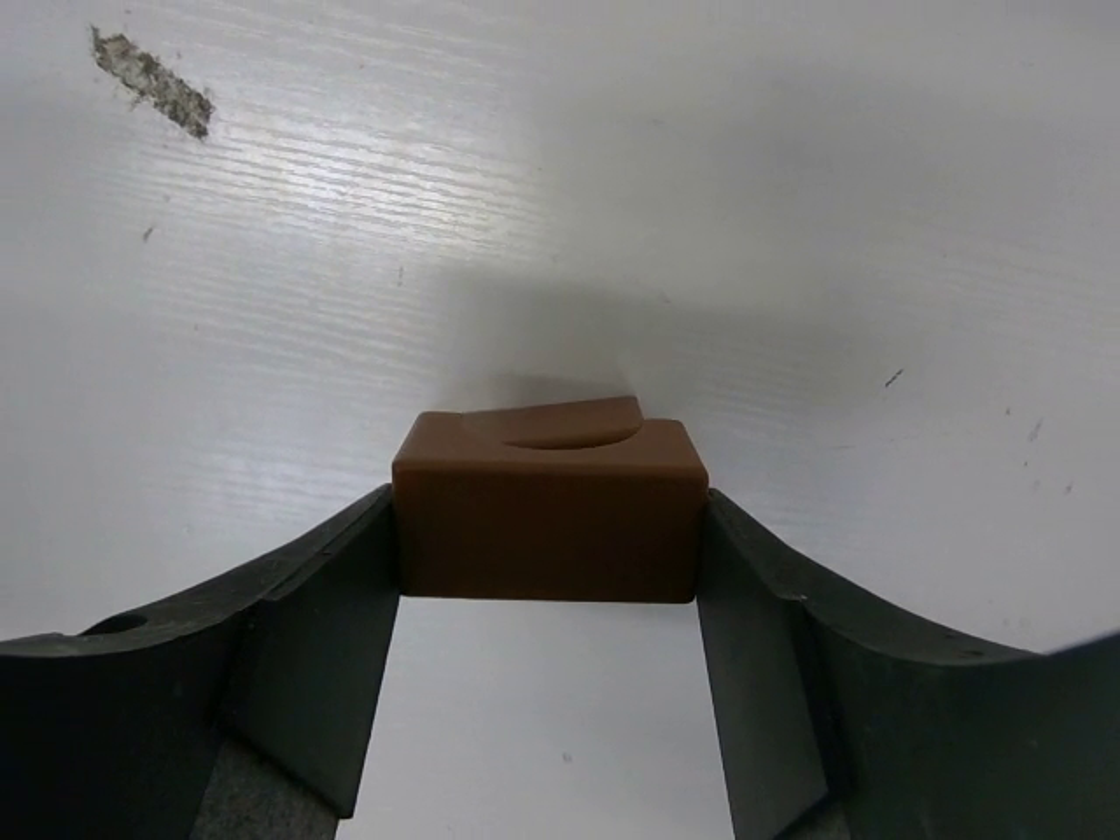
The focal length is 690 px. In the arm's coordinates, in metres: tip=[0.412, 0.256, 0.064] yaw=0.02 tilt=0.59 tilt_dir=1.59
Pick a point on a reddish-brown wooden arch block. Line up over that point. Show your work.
Reddish-brown wooden arch block: pixel (569, 499)
Spot straight below the gripper: (548, 503)
Offset right in the image ≈ 0.005 m
Offset up in the image ≈ 0.009 m
Image right, in the arm's axes = (cos(yaw), sin(yaw)) = (cos(0.02), sin(0.02)) = (1.000, 0.020)
Image up, in the arm's axes = (-sin(yaw), cos(yaw)) = (-0.020, 1.000)
Move = offset right · image right + offset up · image up = 0.005 · (1.000, 0.020) + 0.009 · (-0.020, 1.000) = (0.005, 0.009) m
Goal = tip + move = (0.412, 0.256) + (0.005, 0.009) = (0.417, 0.265) m
Length of the move = √(0.005² + 0.009²) = 0.010 m
Lined up already (within 0.02 m)? 0.010 < 0.02, so yes
